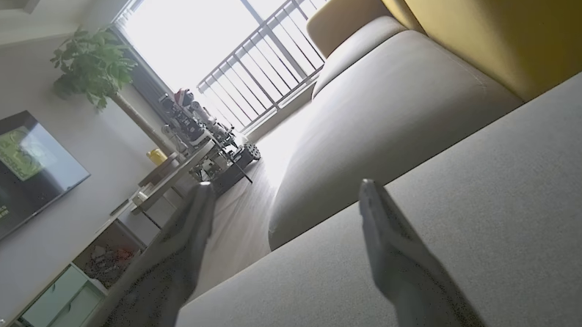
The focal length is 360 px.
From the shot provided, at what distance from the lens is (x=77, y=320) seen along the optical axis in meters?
2.070

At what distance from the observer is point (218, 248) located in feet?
6.942

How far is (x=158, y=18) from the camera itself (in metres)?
4.145

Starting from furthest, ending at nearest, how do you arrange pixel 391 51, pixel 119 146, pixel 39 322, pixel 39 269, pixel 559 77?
pixel 119 146
pixel 39 269
pixel 39 322
pixel 391 51
pixel 559 77

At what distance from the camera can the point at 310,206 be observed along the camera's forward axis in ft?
2.455

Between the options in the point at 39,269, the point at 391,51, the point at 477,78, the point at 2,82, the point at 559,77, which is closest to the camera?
the point at 559,77

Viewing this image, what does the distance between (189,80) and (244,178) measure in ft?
6.289

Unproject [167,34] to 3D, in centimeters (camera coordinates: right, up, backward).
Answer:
(-145.5, 152.0, -420.8)

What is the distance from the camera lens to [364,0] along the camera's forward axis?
264.2cm

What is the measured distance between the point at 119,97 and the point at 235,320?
142.11 inches

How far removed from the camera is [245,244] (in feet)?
6.120

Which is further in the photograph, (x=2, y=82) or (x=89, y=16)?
(x=89, y=16)

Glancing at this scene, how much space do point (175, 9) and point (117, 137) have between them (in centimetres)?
162.8

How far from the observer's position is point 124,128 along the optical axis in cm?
374.0

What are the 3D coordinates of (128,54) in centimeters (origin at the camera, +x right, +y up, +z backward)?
(-186.3, 125.3, -408.2)

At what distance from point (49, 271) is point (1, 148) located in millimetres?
961

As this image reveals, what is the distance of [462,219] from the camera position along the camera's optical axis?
335mm

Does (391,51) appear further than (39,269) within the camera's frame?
No

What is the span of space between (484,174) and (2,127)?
3.260 meters

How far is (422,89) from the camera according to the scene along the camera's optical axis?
764 mm

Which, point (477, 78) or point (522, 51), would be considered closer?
point (522, 51)

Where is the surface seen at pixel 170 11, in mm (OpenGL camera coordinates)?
(-1382, 1749, -4090)

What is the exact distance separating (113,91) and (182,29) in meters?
1.167
